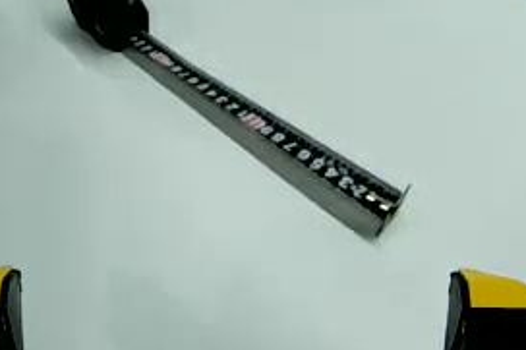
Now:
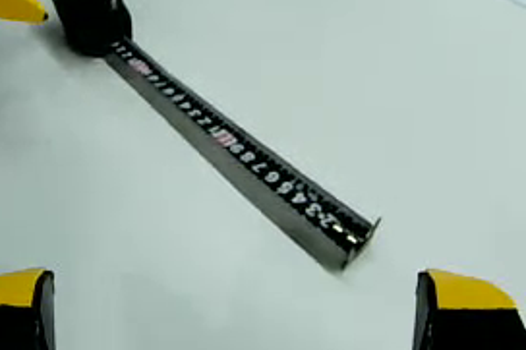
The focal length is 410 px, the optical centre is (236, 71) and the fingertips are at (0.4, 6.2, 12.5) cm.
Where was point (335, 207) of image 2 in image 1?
[366, 179]
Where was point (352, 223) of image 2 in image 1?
[384, 192]
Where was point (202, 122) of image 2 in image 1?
[229, 108]
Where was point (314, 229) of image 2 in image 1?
[348, 200]
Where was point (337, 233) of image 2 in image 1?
[370, 202]
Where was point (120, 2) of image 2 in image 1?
out of view
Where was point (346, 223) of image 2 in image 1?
[378, 192]
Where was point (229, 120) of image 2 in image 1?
[255, 105]
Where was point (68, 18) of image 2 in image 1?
[84, 14]
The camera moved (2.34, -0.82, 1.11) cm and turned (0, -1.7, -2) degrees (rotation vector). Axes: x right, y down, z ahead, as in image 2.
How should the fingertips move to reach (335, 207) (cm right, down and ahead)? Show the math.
Same point in image 1: (366, 179)
Lens distortion: small
Corrected for the turn = (366, 179) rotated by (0, 1.7, 2) degrees = (376, 185)
Disparity in x = 376 - 335 = 41 px
Pixels from centre = 376 - 236 = 140 px
Depth = (focal length · move right - pixels from centre · move ahead) / disparity = (410 · 2.34 - 140 · 1.11) / 41 = (959.4 - 155.4) / 41 = 804 / 41 = 19.6 cm
Right of the camera ≈ 5.0 cm
Down from the camera ≈ 6.9 cm
From the fingertips = (right, down, depth) - fingertips = (5.0, 6.9, 19.6) - (0.4, 6.2, 12.5) = (4.6, 0.7, 7.1) cm
Between the fingers? no
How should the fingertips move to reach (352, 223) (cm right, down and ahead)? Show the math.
Same point in image 1: (384, 192)
Lens distortion: large, but it mostly cancels out here
Corrected for the turn = (384, 192) rotated by (0, 1.7, 2) degrees = (394, 199)
Disparity in x = 394 - 352 = 42 px
Pixels from centre = 394 - 236 = 158 px
Depth = (focal length · move right - pixels from centre · move ahead) / disparity = (410 · 2.34 - 158 · 1.11) / 42 = (959.4 - 175.38) / 42 = 784.02 / 42 = 18.7 cm
Right of the camera ≈ 5.8 cm
Down from the camera ≈ 7.5 cm
From the fingertips = (right, down, depth) - fingertips = (5.8, 7.5, 18.7) - (0.4, 6.2, 12.5) = (5.4, 1.3, 6.2) cm
Between the fingers? no
